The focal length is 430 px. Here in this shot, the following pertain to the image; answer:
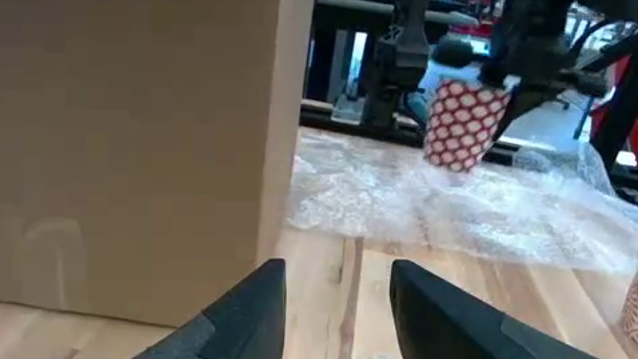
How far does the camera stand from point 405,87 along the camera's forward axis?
0.726 metres

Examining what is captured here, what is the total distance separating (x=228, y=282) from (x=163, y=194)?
72mm

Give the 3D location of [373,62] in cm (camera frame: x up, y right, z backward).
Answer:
(19.0, 8.7, -71.8)

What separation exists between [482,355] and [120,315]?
0.292m

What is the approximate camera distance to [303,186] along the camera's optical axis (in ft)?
1.782

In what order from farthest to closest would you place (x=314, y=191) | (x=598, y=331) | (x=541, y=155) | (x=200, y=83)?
1. (x=541, y=155)
2. (x=314, y=191)
3. (x=598, y=331)
4. (x=200, y=83)

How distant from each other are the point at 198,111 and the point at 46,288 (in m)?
0.176

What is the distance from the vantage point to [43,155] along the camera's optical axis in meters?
0.242

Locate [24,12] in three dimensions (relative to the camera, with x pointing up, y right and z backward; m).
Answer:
(0.082, -0.145, -0.210)

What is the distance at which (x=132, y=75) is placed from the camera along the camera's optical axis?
0.730ft

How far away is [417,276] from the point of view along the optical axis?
94mm

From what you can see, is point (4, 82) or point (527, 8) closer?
point (4, 82)

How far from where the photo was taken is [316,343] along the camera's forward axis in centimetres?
31.1

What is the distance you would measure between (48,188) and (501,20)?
46.3 centimetres

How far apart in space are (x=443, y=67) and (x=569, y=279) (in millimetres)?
266

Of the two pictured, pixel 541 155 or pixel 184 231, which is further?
pixel 541 155

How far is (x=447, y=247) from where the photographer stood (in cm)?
46.6

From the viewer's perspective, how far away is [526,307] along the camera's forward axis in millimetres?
393

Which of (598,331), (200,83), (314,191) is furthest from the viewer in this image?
(314,191)

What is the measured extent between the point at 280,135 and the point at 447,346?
24.8 centimetres

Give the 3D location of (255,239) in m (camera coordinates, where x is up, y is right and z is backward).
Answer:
(-0.037, -0.039, -0.264)

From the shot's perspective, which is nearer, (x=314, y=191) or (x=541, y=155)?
(x=314, y=191)

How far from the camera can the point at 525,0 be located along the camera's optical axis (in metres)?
0.456
